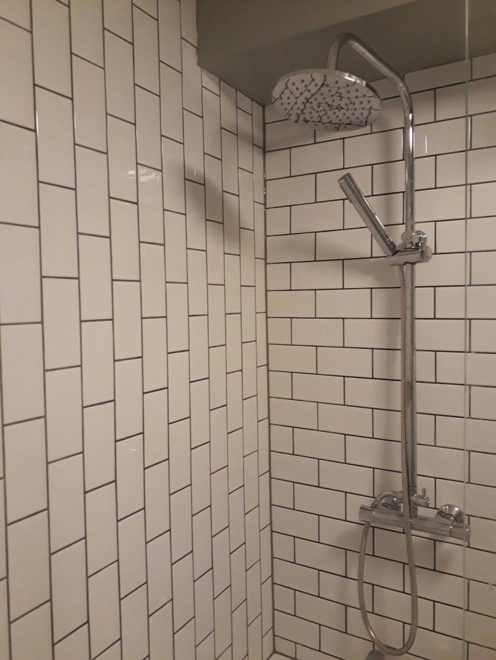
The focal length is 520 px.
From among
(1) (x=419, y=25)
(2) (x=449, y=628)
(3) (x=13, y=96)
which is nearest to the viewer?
(3) (x=13, y=96)

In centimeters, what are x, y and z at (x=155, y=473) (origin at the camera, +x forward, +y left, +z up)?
(108, 19, -30)

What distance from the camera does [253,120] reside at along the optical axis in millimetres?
1438

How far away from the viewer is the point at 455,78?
1223 mm

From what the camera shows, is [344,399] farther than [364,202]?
Yes

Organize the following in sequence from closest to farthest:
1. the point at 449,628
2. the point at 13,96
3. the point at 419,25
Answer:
the point at 13,96 → the point at 419,25 → the point at 449,628

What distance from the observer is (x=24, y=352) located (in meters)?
0.82

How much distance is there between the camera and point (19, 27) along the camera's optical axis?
0.80m

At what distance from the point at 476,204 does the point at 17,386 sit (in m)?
0.81

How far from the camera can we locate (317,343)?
1440 mm

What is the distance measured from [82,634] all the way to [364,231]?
1090mm

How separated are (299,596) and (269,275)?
0.94 meters

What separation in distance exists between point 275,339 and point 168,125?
0.66 metres

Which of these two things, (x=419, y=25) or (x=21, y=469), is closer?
(x=21, y=469)

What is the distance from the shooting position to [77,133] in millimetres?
899

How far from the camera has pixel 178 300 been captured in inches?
45.3

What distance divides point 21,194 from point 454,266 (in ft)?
3.14

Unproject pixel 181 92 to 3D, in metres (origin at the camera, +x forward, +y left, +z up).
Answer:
(1.16, 0.15, 0.53)

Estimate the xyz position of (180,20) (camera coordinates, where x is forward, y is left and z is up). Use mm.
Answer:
(1153, 151, 692)

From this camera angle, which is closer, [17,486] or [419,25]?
[17,486]

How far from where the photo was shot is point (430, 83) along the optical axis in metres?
1.25

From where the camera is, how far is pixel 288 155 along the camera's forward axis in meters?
1.46

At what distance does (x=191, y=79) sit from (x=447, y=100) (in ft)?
2.00
